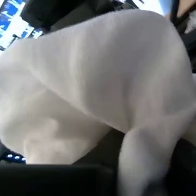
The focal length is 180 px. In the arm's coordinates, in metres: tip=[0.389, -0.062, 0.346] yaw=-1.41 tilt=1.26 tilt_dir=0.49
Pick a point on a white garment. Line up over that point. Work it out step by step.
White garment: pixel (139, 149)
Where the gripper would land: (139, 130)
Gap right in the image: about 0.018 m
Gap up in the image: about -0.029 m
Image right, in the arm's axes = (cos(yaw), sin(yaw)) = (cos(-1.41), sin(-1.41)) = (0.160, -0.987)
Image up, in the arm's axes = (-sin(yaw), cos(yaw)) = (0.987, 0.160)
Move = gap right * image right + gap up * image up = 0.018 * (0.160, -0.987) + (-0.029) * (0.987, 0.160) = (-0.026, -0.022) m
Goal = tip + move = (0.389, -0.062) + (-0.026, -0.022) = (0.363, -0.084) m
Distance to move = sqrt((-0.026)^2 + (-0.022)^2) = 0.034 m
Lined up already (within 0.02 m)? 0.034 >= 0.02, so no
